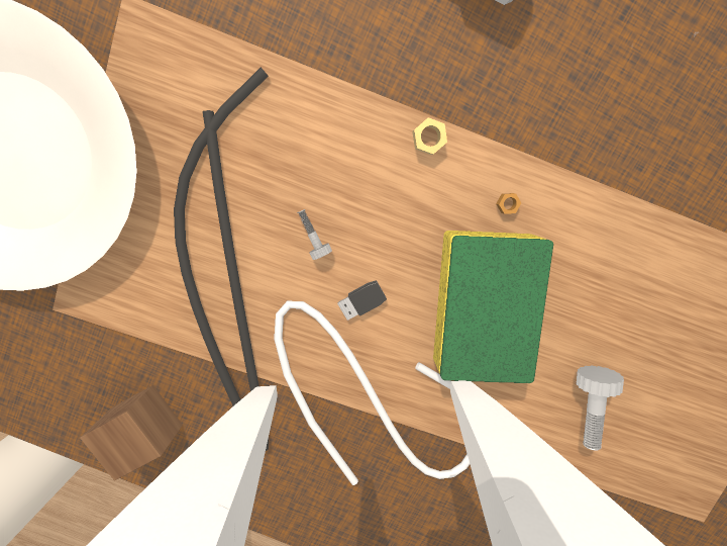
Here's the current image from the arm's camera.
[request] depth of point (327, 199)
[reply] 11.2in
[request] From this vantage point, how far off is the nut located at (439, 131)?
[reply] 10.5in
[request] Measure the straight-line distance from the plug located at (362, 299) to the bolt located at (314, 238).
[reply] 2.1in
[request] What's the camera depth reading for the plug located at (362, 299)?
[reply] 11.5in
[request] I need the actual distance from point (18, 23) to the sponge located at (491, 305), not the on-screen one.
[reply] 12.7in
